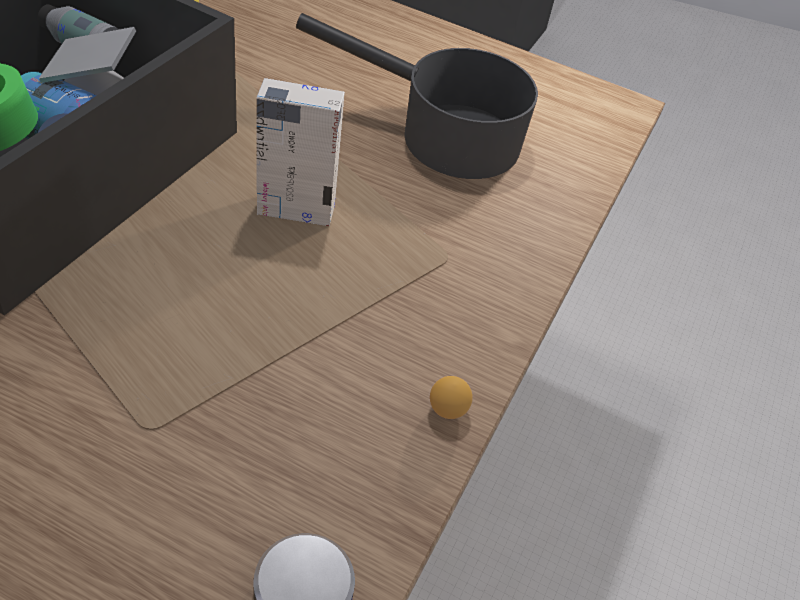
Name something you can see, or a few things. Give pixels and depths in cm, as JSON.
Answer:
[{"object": "pot", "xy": [456, 93], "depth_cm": 124.1}, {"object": "tile", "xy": [88, 55], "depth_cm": 100.9}]

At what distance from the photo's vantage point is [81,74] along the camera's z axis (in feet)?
3.233

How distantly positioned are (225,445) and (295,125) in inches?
14.05

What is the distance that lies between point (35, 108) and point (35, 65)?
0.249 meters

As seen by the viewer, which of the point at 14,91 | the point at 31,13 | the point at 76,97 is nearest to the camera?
the point at 14,91

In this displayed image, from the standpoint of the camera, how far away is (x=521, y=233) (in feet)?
3.580

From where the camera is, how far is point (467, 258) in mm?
1049

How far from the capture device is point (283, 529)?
783mm

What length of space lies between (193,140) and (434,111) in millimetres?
305

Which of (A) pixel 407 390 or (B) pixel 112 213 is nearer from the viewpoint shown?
(A) pixel 407 390

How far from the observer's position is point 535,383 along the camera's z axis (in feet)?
6.352

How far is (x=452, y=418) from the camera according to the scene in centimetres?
87.0

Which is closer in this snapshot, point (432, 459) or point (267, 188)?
point (432, 459)

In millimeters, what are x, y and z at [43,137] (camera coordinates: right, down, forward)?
(-350, -160, 842)

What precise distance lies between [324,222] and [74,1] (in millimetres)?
460

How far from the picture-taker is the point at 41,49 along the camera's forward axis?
1.167 metres

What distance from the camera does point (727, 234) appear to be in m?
2.367

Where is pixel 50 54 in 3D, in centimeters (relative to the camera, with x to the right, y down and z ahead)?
(-48.3, -34.0, 118.6)
